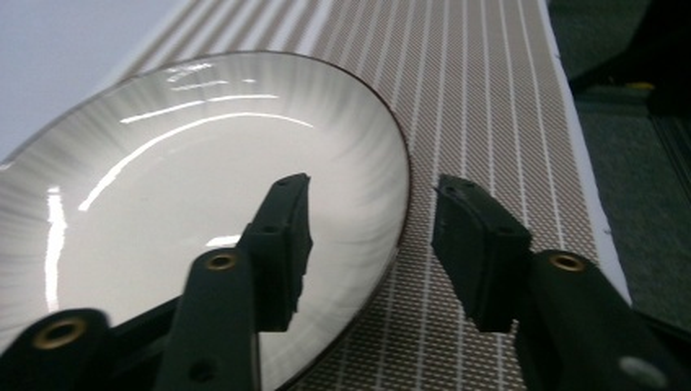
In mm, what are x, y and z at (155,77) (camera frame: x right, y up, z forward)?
(-106, 66, 198)

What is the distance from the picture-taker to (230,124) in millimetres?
204

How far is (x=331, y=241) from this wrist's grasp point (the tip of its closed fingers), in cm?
4.2

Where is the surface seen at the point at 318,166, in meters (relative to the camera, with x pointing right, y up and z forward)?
(-0.013, 0.014, 0.175)

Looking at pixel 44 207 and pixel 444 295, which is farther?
pixel 44 207

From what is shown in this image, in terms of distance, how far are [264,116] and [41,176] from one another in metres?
0.11

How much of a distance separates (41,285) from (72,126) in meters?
0.08

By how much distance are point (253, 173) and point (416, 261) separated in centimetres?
9.2

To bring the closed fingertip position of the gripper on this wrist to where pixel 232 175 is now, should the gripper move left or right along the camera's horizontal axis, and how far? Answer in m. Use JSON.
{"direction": "left", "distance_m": 0.066}

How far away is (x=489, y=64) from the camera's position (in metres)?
0.21

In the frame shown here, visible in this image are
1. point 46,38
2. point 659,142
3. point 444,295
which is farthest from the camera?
point 659,142

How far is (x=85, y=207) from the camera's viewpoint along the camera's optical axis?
7.04 inches

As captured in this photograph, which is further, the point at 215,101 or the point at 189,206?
the point at 215,101

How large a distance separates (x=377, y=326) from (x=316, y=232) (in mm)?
47

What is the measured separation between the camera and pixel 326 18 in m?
0.27

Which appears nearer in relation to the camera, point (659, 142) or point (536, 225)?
point (536, 225)

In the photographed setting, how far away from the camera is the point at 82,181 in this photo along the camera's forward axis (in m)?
0.18

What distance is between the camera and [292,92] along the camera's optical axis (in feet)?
0.64

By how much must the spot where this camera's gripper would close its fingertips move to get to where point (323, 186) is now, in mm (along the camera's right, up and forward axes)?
(-19, 11, 55)

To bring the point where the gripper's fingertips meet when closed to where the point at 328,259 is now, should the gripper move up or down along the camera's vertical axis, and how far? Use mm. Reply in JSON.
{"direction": "down", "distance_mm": 20}

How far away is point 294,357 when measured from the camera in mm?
100

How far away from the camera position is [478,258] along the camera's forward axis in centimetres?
7.2

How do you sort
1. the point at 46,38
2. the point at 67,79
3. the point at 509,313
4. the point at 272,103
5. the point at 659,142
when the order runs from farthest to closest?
the point at 659,142 → the point at 46,38 → the point at 67,79 → the point at 272,103 → the point at 509,313

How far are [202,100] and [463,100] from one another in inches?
5.81

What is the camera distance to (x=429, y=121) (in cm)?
18.6

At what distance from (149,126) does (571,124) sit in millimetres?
227

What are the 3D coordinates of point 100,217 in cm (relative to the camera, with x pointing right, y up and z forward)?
(-12.1, -1.1, 17.4)
